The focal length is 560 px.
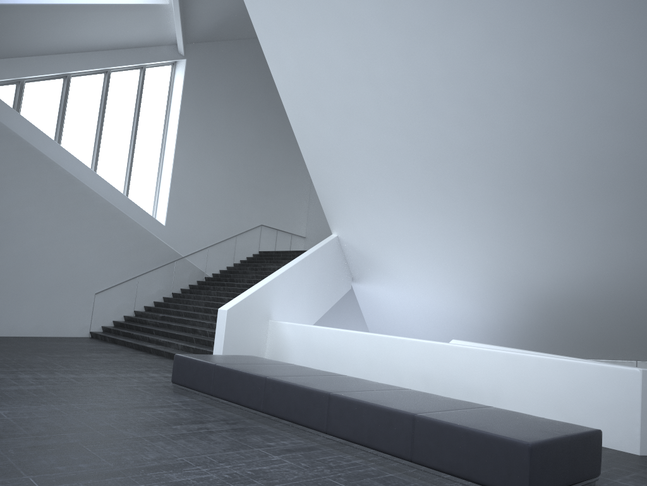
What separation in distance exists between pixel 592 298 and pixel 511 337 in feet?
11.4

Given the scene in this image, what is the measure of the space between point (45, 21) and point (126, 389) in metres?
10.0

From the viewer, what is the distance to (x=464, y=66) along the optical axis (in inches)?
357

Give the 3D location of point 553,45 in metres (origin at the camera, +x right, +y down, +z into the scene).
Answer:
(3.17, -2.72, 7.72)

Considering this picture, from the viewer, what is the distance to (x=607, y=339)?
11.4m

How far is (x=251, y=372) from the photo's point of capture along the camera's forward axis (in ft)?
23.8

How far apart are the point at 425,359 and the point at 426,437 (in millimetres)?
4747

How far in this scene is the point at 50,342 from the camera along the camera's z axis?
1399 centimetres

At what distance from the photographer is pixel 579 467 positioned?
5.07 metres

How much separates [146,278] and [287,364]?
10895mm

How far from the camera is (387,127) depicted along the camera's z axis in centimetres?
1157

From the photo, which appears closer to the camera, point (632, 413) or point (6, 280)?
point (632, 413)

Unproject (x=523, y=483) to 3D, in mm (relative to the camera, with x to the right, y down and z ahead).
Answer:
(1583, 1903, 4434)

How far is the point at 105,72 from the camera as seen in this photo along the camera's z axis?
56.7 ft

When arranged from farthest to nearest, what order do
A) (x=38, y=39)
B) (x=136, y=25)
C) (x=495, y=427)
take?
(x=136, y=25) > (x=38, y=39) > (x=495, y=427)

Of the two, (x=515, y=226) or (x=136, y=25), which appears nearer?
(x=515, y=226)

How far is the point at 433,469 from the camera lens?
5.54 meters

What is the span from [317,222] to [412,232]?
39.9 ft

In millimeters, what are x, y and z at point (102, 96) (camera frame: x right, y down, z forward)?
(-6803, -4494, 17214)

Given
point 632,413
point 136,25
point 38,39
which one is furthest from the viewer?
point 136,25

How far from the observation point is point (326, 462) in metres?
5.45

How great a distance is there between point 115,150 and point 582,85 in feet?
46.7

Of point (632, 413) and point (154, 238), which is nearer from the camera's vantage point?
point (632, 413)
